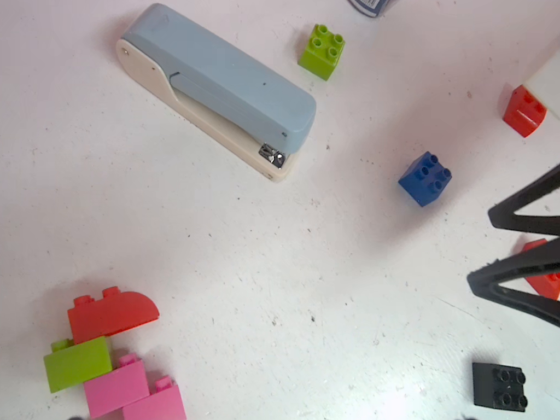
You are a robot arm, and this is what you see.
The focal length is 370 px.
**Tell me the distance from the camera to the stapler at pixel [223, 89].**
9.8 inches

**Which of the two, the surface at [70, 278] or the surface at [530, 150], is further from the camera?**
the surface at [530, 150]

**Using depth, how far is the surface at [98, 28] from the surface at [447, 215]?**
13.1 inches

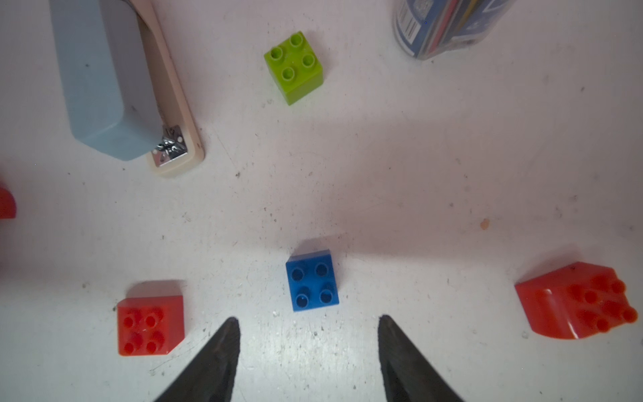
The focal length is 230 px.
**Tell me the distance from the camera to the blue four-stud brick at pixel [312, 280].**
6.0 inches

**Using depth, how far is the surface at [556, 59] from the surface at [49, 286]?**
17.1 inches

